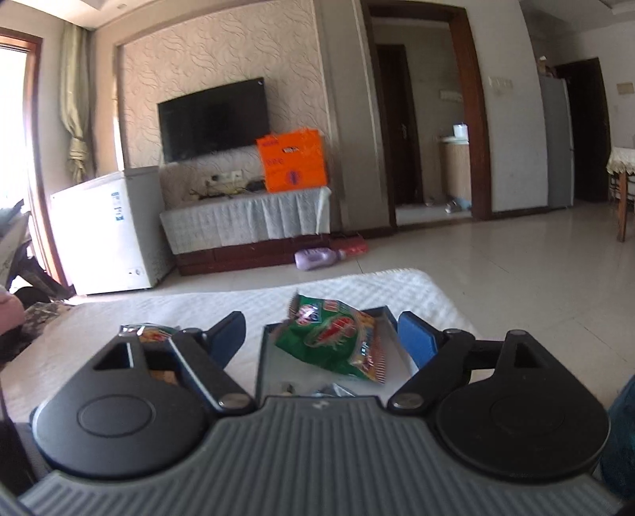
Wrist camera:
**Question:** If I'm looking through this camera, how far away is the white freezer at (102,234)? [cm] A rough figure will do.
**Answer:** about 176 cm

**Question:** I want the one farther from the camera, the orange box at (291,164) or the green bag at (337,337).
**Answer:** the orange box

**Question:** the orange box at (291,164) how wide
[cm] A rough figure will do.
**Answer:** about 42 cm

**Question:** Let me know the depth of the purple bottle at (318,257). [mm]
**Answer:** about 1928 mm

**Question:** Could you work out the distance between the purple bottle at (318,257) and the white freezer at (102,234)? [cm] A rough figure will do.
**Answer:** about 164 cm

